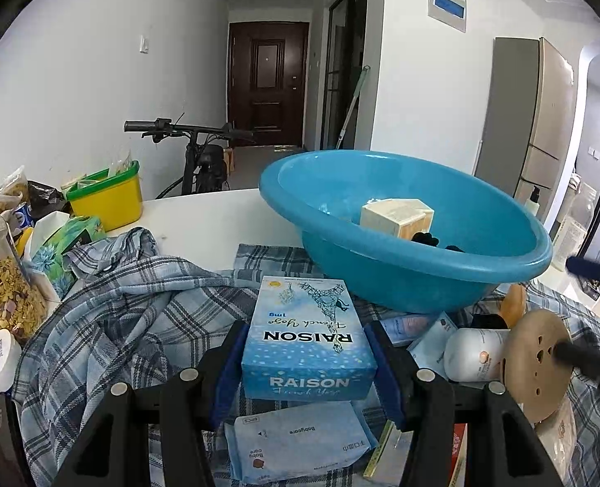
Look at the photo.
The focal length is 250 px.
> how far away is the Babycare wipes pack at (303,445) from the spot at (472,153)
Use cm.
207.7 cm
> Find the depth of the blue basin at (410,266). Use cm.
13.3 cm
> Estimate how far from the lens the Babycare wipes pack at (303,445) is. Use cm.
10.6 cm
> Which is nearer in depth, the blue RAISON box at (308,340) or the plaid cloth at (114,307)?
the blue RAISON box
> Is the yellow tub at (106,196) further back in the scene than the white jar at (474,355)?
yep
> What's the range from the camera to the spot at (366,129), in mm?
1496 mm
